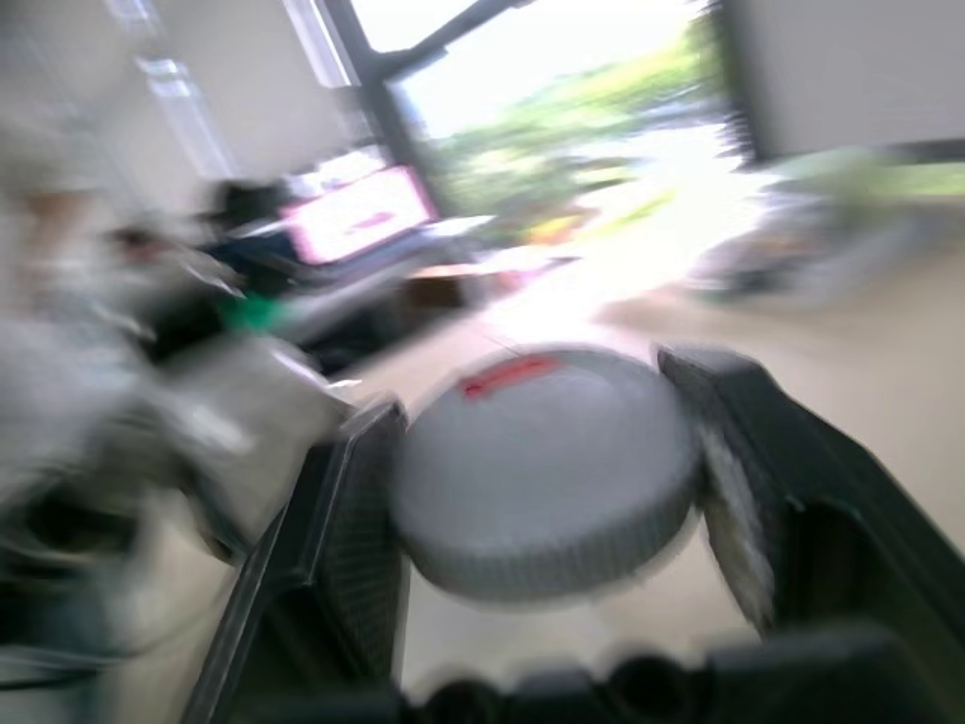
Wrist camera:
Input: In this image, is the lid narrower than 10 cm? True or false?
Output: True
